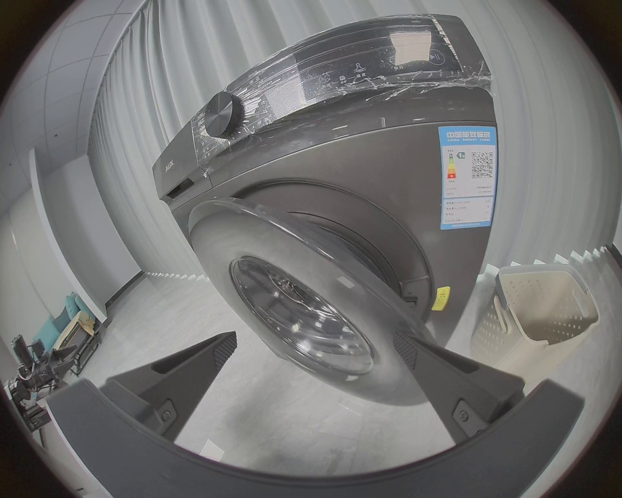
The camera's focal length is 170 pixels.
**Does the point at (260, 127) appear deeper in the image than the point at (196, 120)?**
No

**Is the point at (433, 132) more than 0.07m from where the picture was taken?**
Yes

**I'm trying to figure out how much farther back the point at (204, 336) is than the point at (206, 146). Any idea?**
Around 0.712m

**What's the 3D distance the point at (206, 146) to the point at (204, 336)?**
Around 1.149m

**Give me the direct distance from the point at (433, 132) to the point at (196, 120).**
Around 0.310m

